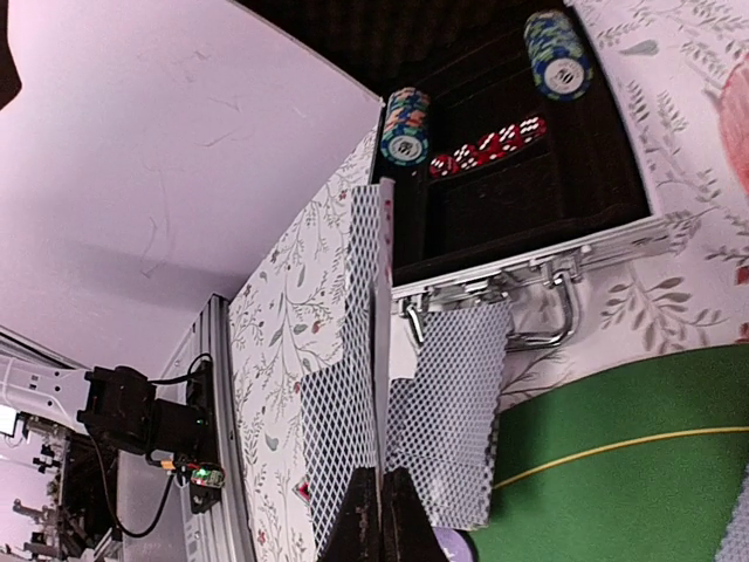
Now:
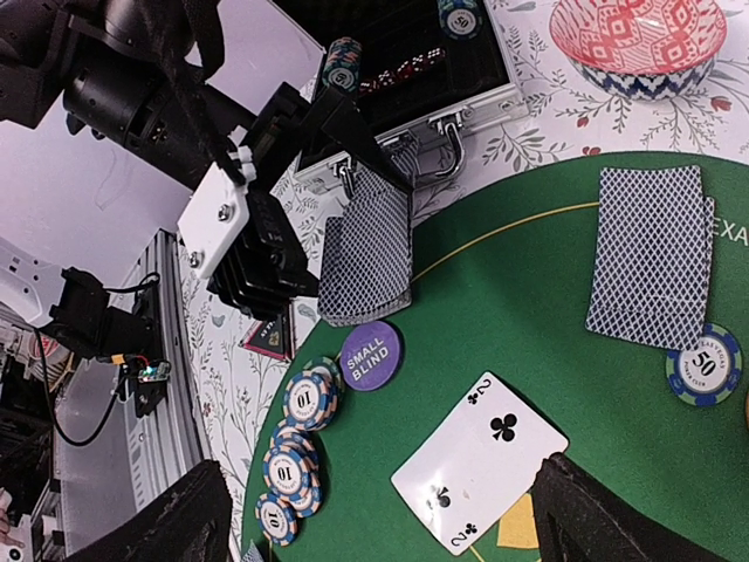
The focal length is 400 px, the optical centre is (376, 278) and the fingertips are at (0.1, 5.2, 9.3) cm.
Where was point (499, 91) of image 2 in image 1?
[632, 226]
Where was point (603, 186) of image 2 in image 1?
out of view
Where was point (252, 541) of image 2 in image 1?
out of view
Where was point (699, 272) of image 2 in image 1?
out of view
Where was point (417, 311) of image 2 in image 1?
[498, 535]
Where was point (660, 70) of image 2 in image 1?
out of view
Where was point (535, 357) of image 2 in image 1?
out of view
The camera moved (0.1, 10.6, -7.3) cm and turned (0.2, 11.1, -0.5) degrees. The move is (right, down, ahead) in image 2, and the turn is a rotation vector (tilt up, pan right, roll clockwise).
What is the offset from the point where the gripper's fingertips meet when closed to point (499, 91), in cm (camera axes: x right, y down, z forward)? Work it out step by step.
Same point in image 1: (632, 226)
Lens distortion: too large to triangulate
Depth: about 24.3 cm
Right of the camera: about 8.3 cm
Down from the camera: about -12.7 cm
Offset = (right, down, depth) - fingertips = (8.3, -12.7, 24.3) - (0.1, 5.2, 9.3) = (8.2, -17.9, 15.0) cm
Between the fingers? no
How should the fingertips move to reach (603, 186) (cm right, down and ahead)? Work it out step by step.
Same point in image 1: out of view, so can't triangulate
Depth: about 20.0 cm
Right of the camera: about 13.0 cm
Down from the camera: about -5.3 cm
Offset = (right, down, depth) - fingertips = (13.0, -5.3, 20.0) - (0.1, 5.2, 9.3) = (12.9, -10.5, 10.7) cm
Between the fingers? no
